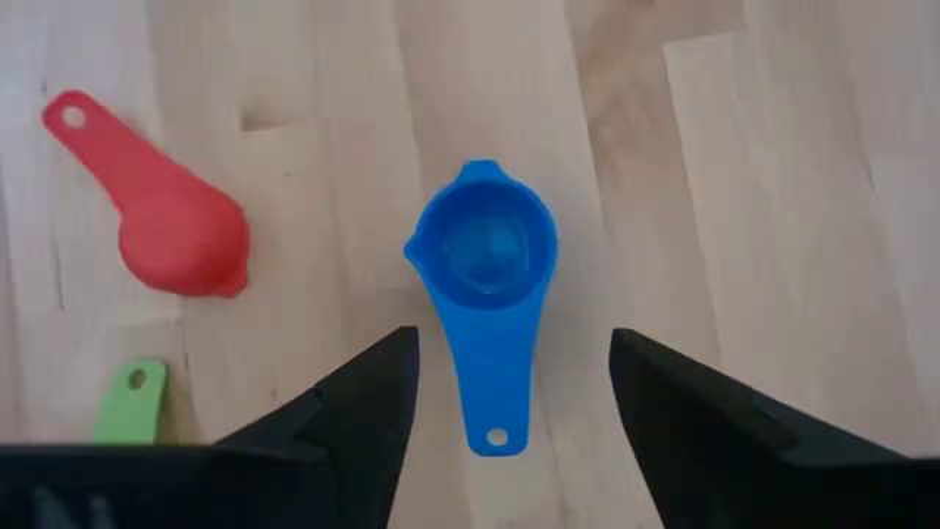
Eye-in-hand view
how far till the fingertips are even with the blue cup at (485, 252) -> 0.106 metres
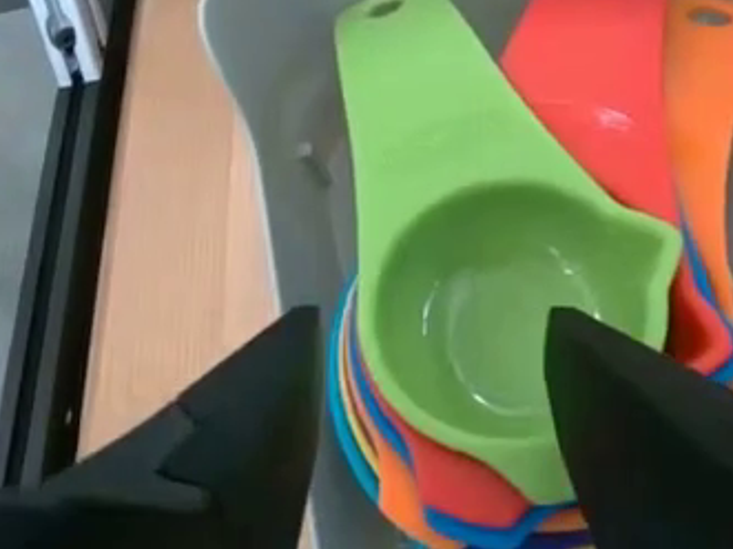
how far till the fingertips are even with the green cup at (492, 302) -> 0.016 metres
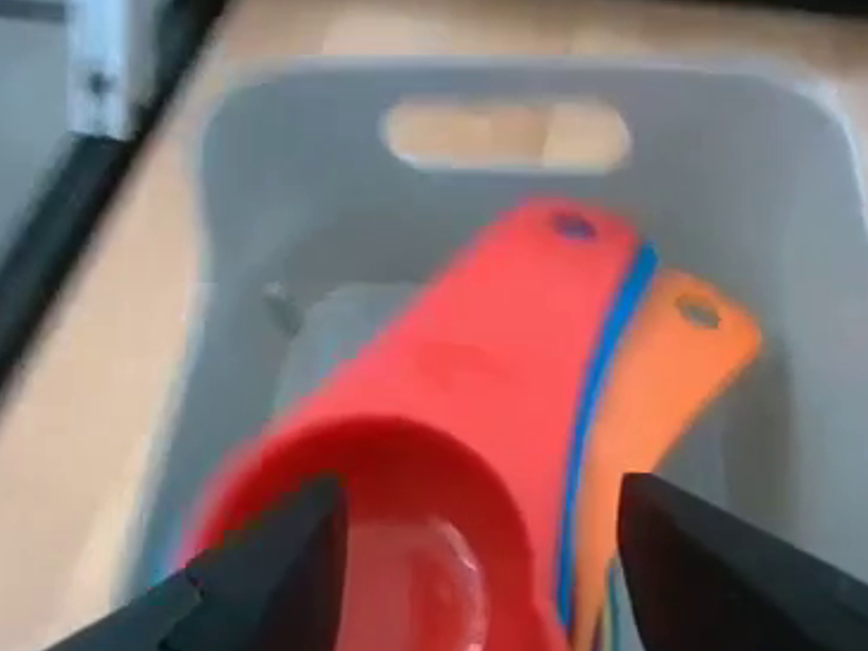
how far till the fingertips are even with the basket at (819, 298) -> 0.046 metres
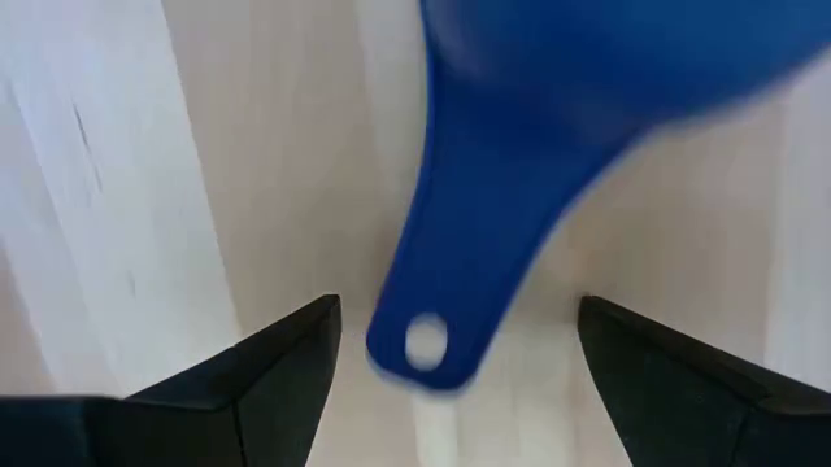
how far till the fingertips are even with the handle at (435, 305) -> 0.006 metres
